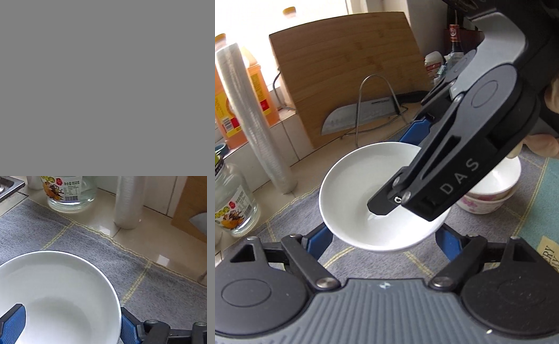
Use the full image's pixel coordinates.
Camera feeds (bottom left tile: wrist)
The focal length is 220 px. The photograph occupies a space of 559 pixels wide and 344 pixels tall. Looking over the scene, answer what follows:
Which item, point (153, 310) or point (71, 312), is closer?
point (71, 312)

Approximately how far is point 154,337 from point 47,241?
0.967 ft

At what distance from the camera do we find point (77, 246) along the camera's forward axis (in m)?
0.347

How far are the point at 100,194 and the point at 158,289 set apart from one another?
9.42 inches

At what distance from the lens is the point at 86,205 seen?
0.407 meters

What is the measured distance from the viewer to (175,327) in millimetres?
267

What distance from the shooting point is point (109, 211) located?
413 mm

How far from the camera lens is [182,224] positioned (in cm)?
30.4

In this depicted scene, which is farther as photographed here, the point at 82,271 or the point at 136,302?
the point at 136,302

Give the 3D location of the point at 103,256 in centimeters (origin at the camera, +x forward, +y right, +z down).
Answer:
(33.3, -0.1, -0.5)

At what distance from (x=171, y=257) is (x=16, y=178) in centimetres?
37.8

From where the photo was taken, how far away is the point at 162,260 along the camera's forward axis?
1.120ft

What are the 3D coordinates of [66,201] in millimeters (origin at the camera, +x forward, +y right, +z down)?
(381, -64, -104)

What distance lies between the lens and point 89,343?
0.451 feet

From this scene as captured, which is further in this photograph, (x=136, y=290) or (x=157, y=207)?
(x=157, y=207)

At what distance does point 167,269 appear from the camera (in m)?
0.330

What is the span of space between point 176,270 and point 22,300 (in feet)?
0.812
